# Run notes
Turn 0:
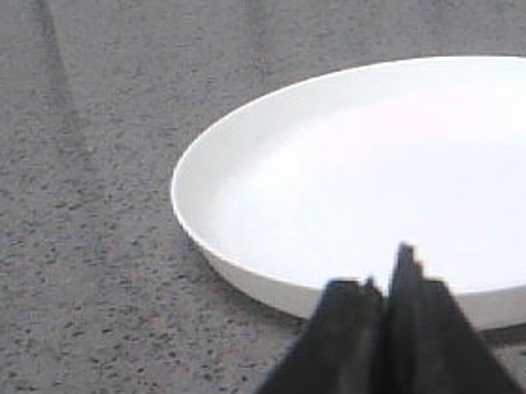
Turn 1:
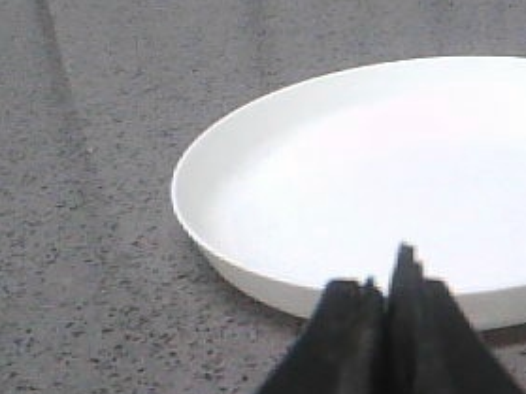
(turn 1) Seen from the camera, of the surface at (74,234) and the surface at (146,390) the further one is the surface at (74,234).
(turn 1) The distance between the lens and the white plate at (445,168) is 35.2 centimeters.
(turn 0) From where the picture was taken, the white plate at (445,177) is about 34.4 centimeters away.
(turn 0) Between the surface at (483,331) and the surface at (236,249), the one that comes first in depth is the surface at (483,331).
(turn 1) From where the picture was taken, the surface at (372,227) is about 32.1 centimeters away.
